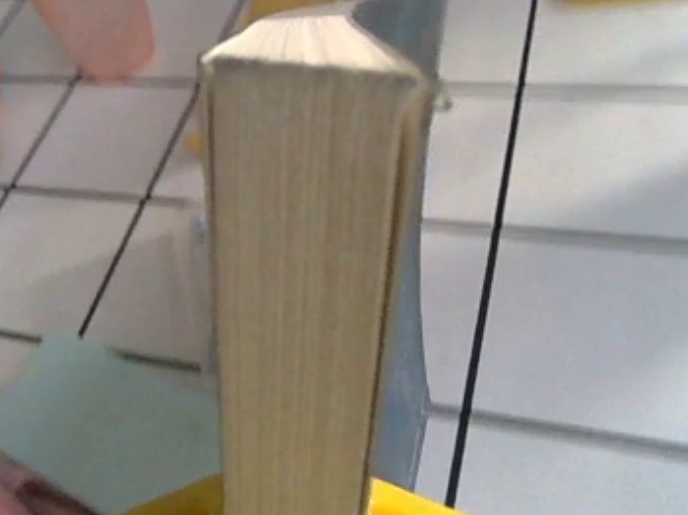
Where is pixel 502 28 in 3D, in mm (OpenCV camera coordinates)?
(95, -139, 481)

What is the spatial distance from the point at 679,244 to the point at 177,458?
0.804 feet

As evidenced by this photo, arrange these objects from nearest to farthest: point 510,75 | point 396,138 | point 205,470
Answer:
point 396,138
point 205,470
point 510,75

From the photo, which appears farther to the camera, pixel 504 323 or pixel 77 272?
pixel 77 272

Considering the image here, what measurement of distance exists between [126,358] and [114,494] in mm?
84

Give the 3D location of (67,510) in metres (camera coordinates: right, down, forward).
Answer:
(-0.117, 0.107, 0.319)

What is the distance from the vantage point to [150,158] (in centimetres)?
46.8

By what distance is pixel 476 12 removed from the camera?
19.46 inches

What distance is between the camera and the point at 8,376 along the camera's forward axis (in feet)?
1.282

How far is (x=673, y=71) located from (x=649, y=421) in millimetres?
206

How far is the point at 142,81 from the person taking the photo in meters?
0.514

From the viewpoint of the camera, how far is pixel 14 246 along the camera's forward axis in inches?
17.49

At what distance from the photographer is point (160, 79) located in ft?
1.679

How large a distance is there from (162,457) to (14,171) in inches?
9.88

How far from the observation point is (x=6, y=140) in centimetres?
50.3

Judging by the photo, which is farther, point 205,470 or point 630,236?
point 630,236

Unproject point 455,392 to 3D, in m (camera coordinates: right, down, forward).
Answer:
(0.047, 0.058, 0.347)

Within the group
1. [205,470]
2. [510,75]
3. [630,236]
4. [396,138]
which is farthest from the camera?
[510,75]

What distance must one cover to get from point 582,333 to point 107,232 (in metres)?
0.259

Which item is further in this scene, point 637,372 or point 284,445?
point 637,372

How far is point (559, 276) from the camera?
1.225ft

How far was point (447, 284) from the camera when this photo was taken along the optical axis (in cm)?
38.0

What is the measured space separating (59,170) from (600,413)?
34.0 centimetres
